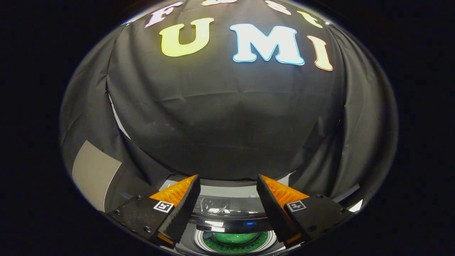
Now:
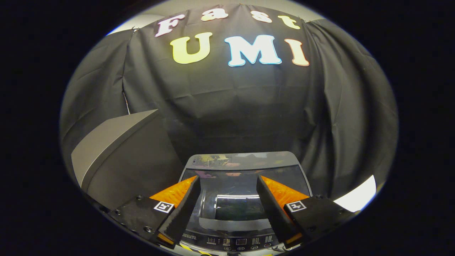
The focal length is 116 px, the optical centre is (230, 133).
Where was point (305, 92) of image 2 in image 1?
[323, 102]
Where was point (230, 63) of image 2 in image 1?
[236, 57]
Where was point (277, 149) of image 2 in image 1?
[279, 161]
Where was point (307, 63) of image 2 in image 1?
[331, 68]
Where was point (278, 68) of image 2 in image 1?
[298, 70]
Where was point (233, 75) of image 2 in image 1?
[238, 74]
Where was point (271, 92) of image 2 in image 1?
[285, 101]
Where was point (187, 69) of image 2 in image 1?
[178, 64]
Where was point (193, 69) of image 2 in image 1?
[185, 63]
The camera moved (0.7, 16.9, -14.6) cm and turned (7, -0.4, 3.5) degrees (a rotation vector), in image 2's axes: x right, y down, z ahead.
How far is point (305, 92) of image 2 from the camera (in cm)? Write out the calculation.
Match in image 1: (323, 102)
Lens distortion: too large to triangulate
Depth by eye ≈ 71.9 cm
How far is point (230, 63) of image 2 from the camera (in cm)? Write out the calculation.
Match in image 1: (236, 57)
Lens distortion: too large to triangulate
Depth by eye ≈ 64.5 cm
